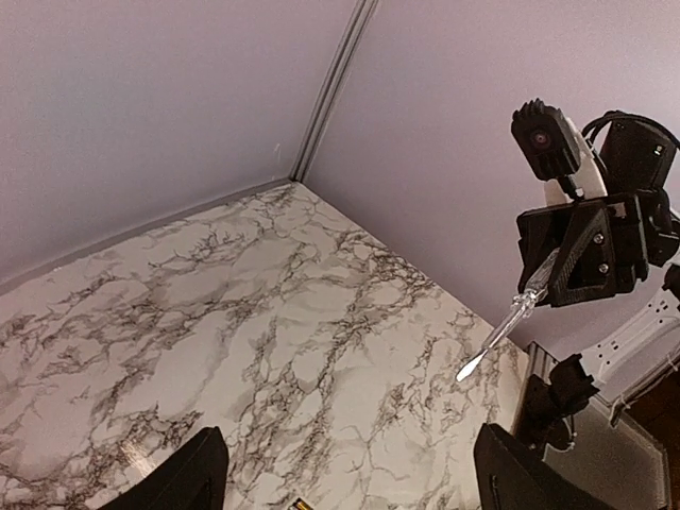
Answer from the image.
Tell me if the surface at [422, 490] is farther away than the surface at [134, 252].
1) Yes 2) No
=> 2
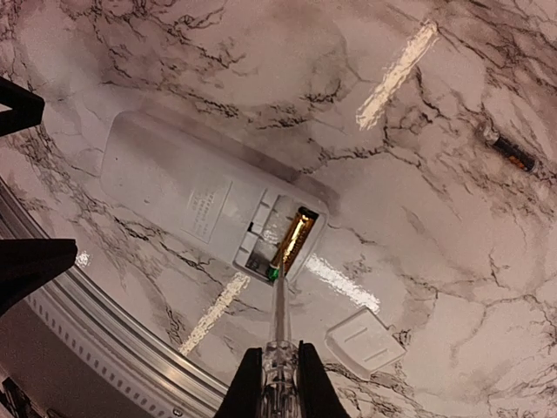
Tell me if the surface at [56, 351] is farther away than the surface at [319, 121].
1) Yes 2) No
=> 1
